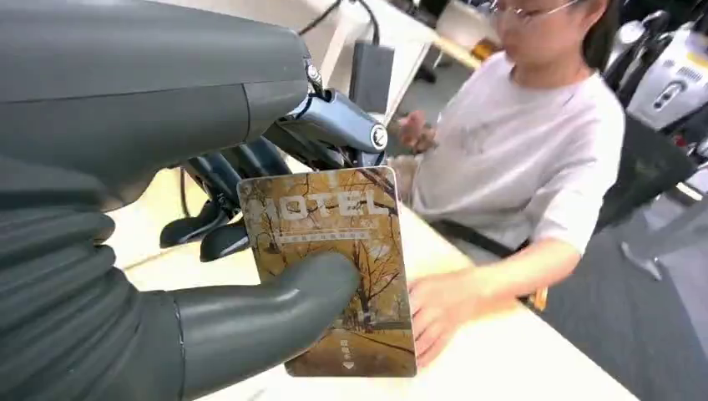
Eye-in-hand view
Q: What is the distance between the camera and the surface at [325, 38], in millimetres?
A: 357 mm
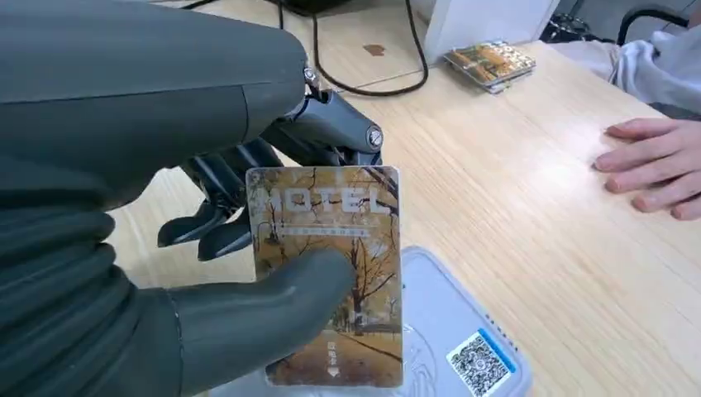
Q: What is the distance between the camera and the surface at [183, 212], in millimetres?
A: 219 mm
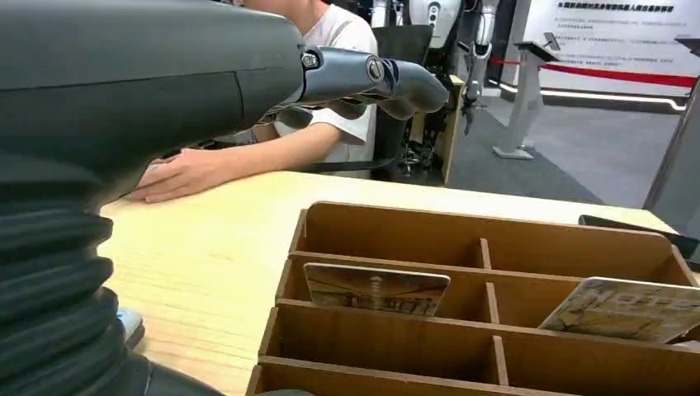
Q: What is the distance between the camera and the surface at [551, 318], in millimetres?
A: 137 mm
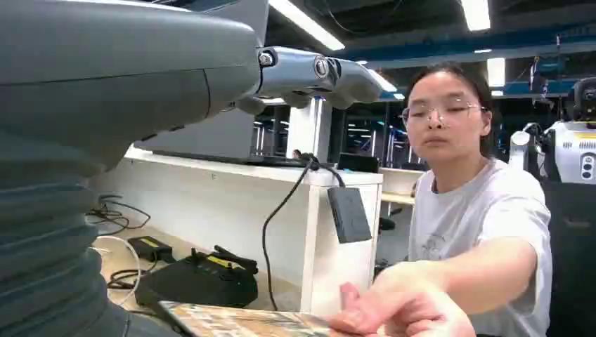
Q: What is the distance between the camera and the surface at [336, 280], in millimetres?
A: 435 mm
